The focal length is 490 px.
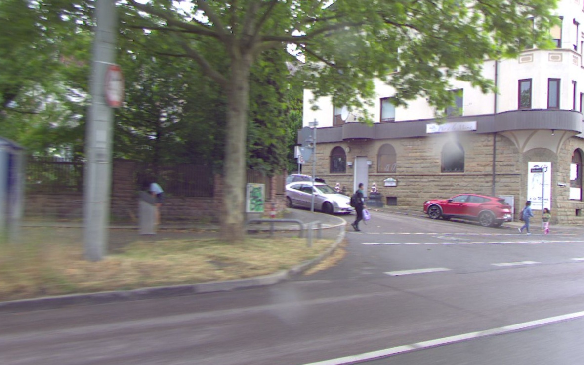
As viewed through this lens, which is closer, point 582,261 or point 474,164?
point 582,261

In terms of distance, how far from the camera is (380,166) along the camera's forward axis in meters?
33.3

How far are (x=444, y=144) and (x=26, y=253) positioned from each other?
27.1 metres

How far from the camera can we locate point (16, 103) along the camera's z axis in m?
18.2

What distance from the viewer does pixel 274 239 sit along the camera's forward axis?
10.8m

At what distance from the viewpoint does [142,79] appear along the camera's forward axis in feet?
49.6

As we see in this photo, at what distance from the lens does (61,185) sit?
14994 mm

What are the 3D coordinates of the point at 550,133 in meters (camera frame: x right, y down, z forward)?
(14.10, -2.55, 26.35)

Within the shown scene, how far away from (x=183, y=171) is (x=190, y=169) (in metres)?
0.29

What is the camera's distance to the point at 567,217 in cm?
2810

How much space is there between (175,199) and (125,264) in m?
9.40

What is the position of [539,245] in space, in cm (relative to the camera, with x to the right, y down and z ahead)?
(726, 178, 1415)

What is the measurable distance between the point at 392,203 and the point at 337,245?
20.9 metres

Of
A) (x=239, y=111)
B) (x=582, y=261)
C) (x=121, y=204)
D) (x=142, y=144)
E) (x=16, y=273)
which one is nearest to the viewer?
(x=16, y=273)

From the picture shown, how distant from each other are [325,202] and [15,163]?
1635cm

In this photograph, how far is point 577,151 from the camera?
29.4 metres

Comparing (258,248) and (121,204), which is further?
(121,204)

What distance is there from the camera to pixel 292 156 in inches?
1510

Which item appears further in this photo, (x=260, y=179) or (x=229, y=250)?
(x=260, y=179)

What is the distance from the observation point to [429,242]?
43.6 ft

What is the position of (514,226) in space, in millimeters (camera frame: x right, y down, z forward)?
(9871, 1903, 21392)

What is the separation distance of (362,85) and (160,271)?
8989mm

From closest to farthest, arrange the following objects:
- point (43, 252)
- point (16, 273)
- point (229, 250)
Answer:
point (16, 273)
point (43, 252)
point (229, 250)
